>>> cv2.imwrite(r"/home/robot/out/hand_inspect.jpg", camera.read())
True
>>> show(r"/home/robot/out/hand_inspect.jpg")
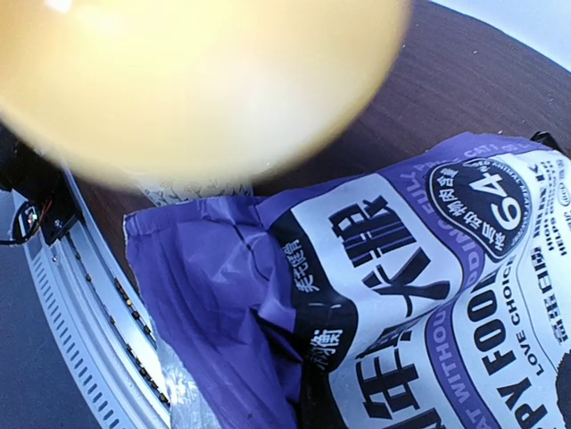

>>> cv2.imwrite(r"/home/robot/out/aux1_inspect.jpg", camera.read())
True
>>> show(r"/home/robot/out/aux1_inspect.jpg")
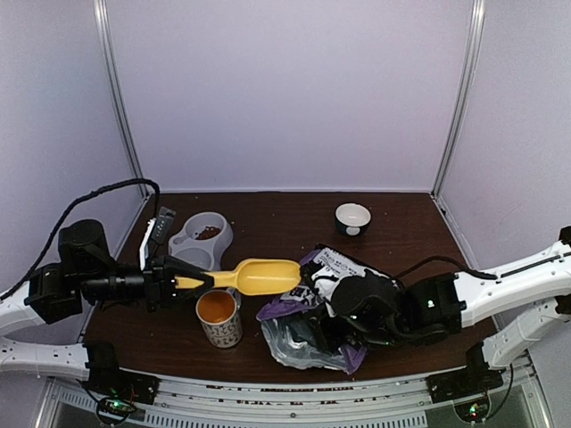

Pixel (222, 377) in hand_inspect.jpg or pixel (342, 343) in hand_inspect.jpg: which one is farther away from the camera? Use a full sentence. Comparing pixel (342, 343) in hand_inspect.jpg and pixel (222, 377) in hand_inspect.jpg, the more distant object is pixel (342, 343) in hand_inspect.jpg.
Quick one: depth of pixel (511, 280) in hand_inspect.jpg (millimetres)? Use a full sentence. The camera sees pixel (511, 280) in hand_inspect.jpg at a depth of 103mm.
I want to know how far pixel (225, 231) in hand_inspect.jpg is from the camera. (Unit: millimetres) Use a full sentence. As far as I can tell, pixel (225, 231) in hand_inspect.jpg is 107mm from the camera.
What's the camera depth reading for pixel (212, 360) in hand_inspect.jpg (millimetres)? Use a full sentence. Relative to the camera, pixel (212, 360) in hand_inspect.jpg sits at a depth of 64mm.
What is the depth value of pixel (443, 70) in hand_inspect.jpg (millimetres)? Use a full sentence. The estimated depth of pixel (443, 70) in hand_inspect.jpg from the camera is 360mm.
